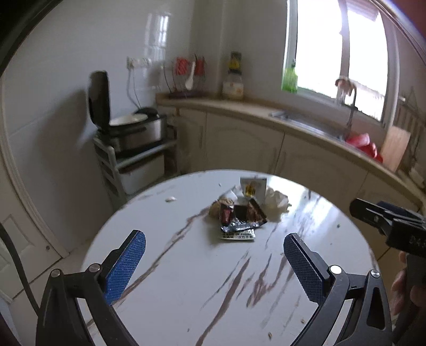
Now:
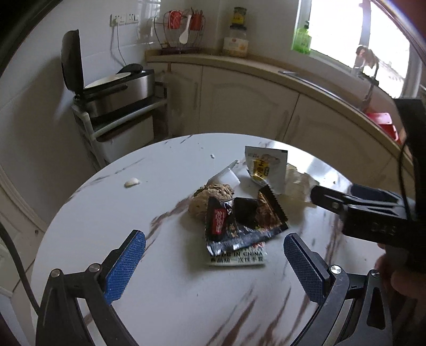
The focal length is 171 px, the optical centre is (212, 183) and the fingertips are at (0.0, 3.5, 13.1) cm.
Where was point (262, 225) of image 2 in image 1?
[251, 219]
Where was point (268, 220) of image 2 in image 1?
[254, 217]
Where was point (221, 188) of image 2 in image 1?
[227, 199]
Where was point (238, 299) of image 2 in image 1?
[238, 257]
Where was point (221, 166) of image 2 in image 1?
[226, 189]
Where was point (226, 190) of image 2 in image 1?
[229, 200]
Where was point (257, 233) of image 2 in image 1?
[248, 224]
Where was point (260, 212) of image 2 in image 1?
[249, 212]
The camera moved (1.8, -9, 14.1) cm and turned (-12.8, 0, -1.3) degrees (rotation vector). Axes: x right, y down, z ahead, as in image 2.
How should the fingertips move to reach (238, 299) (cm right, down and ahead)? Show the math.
Match in image 1: (238, 257)
Lens distortion: too large to triangulate
Estimated depth ≈ 15.0 cm
Right of the camera ≈ 2.8 cm
Down from the camera ≈ 12.4 cm
Offset = (right, down, depth) − fingertips = (2.8, 12.4, 15.0) − (0.0, 3.5, 13.1) = (2.8, 8.9, 1.9) cm
If I closed now, would that point be between the fingertips? no
